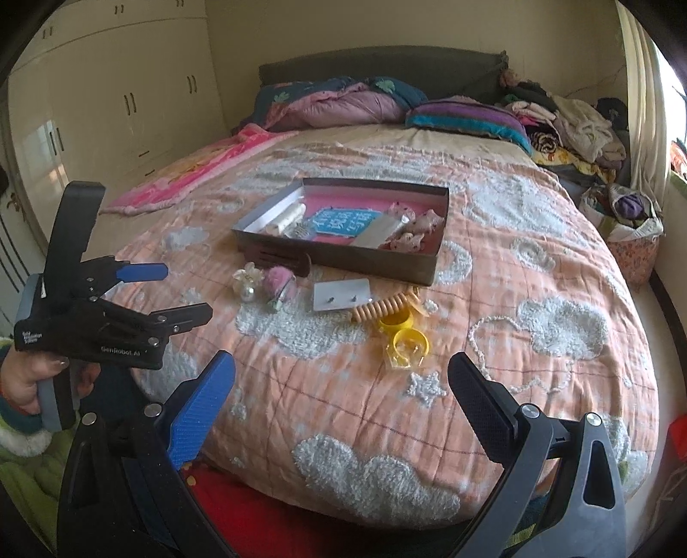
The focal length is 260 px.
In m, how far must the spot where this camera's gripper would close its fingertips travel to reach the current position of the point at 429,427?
0.123

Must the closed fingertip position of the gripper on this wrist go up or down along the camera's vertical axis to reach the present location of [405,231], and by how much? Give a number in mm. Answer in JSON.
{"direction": "up", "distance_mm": 101}

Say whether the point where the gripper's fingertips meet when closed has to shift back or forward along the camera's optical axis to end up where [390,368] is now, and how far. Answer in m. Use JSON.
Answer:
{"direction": "forward", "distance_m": 0.093}

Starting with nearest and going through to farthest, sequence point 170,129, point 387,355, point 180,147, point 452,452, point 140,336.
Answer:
point 140,336
point 452,452
point 387,355
point 170,129
point 180,147

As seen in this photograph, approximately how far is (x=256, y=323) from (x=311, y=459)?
0.534 ft

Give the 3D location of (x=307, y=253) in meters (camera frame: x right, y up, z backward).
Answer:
(-0.043, 0.035, -0.336)

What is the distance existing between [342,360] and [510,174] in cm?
69.0

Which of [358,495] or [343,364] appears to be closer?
[358,495]

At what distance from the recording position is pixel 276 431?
0.674 ft

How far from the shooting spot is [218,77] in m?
2.058

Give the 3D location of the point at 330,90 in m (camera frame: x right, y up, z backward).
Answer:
(-0.059, 1.079, -1.209)

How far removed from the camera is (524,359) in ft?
0.690

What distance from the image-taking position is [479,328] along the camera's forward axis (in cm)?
24.6

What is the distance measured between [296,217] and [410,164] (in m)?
0.424

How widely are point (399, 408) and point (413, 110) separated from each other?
1.362 m

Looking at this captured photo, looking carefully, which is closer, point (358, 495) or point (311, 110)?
point (358, 495)

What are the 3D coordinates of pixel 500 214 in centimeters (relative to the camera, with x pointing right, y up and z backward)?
(29.4, 12.3, -41.5)

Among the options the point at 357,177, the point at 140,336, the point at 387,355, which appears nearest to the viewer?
the point at 140,336

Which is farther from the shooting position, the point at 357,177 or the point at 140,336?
the point at 357,177

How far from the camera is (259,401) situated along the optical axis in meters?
0.223

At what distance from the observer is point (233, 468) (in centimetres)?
21.9

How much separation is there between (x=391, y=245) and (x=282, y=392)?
0.212 meters

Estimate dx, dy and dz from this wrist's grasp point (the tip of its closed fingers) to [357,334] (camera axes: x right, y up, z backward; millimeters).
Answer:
(16, -18, -135)

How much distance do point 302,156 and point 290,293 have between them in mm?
618

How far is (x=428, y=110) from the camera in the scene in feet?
3.411

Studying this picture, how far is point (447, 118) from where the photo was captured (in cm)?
100.5

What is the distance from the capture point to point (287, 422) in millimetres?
208
